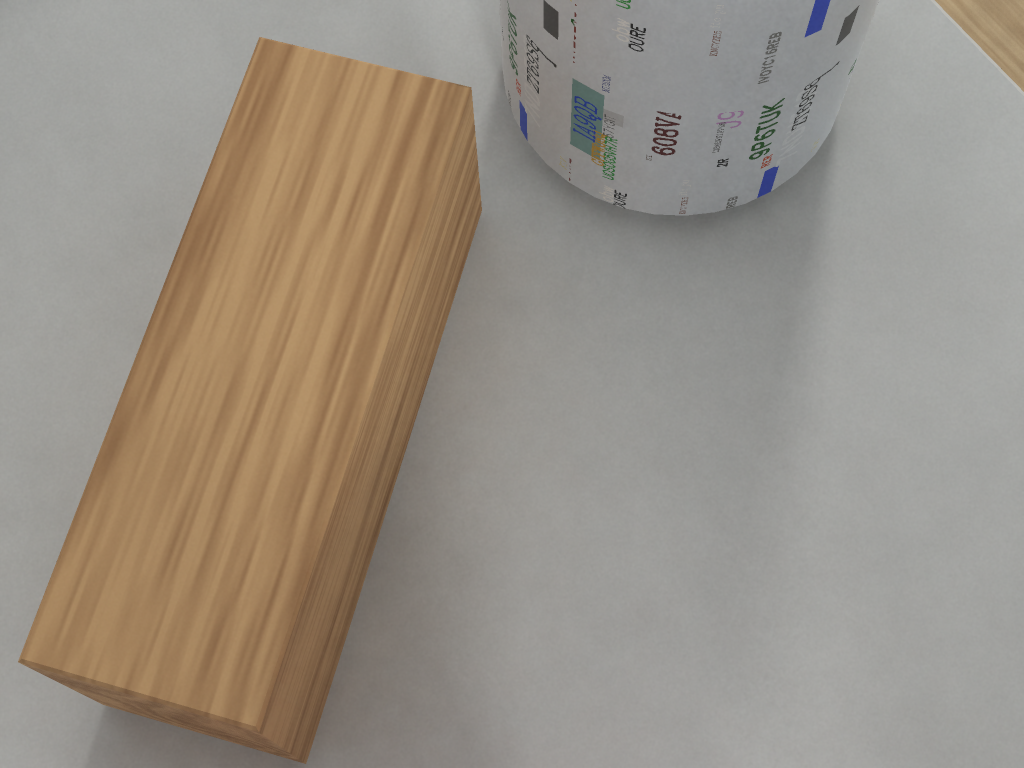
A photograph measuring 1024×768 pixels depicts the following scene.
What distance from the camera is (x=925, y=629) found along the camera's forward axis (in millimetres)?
303

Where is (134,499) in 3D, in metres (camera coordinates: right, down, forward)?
(-0.064, 0.020, 0.259)

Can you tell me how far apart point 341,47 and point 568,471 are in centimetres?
11.3

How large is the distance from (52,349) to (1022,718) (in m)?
0.212

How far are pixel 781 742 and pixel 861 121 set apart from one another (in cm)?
13.8

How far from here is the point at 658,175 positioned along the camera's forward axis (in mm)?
311

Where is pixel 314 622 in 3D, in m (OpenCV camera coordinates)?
(-0.035, 0.042, 0.268)

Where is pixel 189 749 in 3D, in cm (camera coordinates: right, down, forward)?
(-6.3, 7.1, 29.8)

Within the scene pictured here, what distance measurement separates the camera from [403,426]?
306 millimetres

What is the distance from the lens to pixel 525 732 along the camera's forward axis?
0.976 feet

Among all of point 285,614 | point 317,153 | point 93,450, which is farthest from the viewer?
point 93,450

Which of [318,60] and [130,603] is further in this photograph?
[318,60]

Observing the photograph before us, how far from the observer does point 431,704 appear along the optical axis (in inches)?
11.79

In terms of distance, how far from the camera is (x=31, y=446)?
1.046 feet

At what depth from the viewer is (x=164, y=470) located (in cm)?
26.1

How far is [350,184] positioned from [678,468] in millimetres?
91

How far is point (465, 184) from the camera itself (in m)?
0.306

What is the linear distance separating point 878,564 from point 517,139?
121 millimetres

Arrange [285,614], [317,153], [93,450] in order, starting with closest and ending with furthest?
[285,614]
[317,153]
[93,450]

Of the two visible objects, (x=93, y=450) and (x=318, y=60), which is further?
(x=93, y=450)

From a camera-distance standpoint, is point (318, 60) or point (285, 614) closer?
point (285, 614)

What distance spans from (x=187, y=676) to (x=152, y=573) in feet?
0.061

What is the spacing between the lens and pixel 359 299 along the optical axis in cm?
27.1
